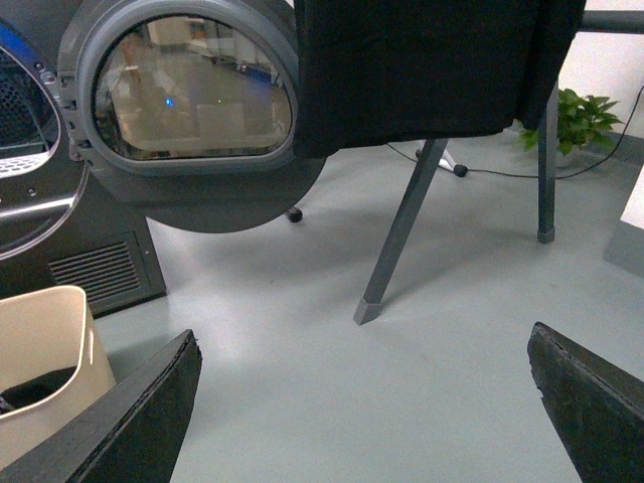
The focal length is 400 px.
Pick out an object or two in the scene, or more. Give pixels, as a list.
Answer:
- floor cable [509,175]
- hamper [39,342]
- potted plant [584,116]

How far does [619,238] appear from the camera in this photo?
115.2cm

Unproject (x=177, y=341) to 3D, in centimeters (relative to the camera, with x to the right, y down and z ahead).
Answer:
(-3.3, 2.2, 9.2)

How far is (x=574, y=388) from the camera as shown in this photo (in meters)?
0.083

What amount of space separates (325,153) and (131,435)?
57.0 cm

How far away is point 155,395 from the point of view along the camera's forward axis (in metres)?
0.077

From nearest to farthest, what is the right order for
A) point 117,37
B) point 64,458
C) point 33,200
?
point 64,458 < point 117,37 < point 33,200

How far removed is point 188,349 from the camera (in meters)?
0.092

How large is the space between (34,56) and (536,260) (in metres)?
1.274

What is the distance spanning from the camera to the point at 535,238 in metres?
1.298

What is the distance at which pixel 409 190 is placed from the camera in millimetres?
807

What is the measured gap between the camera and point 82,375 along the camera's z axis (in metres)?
0.606

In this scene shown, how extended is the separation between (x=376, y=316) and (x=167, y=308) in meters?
0.511

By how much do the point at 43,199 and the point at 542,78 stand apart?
955 millimetres

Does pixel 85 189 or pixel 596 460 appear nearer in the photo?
pixel 596 460

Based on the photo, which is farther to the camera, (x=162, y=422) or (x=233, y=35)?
(x=233, y=35)

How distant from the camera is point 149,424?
0.248ft

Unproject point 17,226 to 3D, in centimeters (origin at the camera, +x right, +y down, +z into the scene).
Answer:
(-61.0, -3.9, 79.4)
